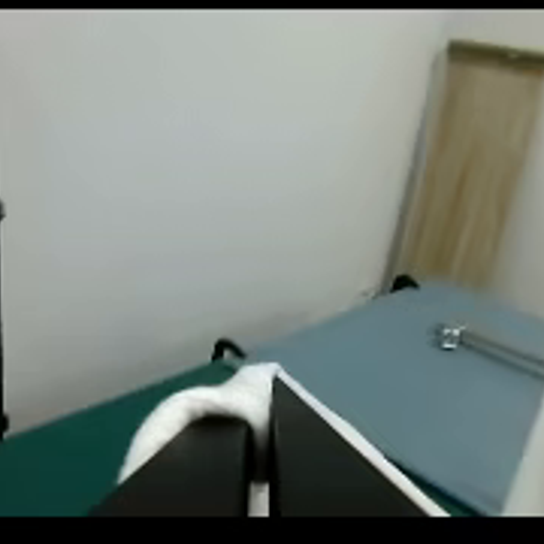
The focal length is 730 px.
the point at x=182, y=376/the point at x=49, y=497 farther from lens: the point at x=182, y=376
depth reading for the point at x=439, y=479: 132 centimetres
farther from camera (the point at x=370, y=343 vs the point at x=400, y=454): the point at x=370, y=343
depth of the point at x=352, y=315: 199 centimetres
camera depth of the point at x=412, y=367: 174 centimetres
